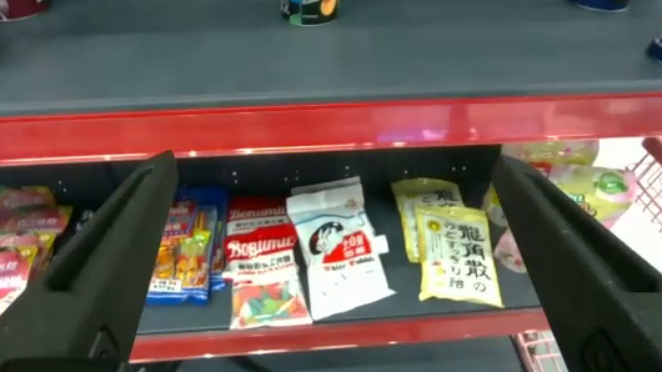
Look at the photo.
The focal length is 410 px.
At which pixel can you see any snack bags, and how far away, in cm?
(337,247), 68.4 centimetres
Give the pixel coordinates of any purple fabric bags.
not in view
